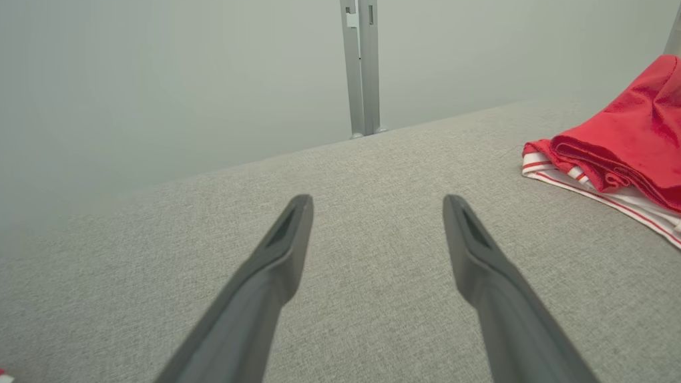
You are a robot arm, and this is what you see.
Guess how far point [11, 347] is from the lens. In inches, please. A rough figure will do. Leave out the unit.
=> 8
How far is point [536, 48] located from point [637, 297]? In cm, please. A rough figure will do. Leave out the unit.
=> 83
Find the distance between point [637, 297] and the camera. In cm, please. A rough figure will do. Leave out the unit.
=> 19
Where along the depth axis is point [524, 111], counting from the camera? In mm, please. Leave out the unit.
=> 471
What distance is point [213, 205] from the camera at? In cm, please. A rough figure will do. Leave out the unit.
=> 32
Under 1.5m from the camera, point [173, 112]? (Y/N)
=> Y.
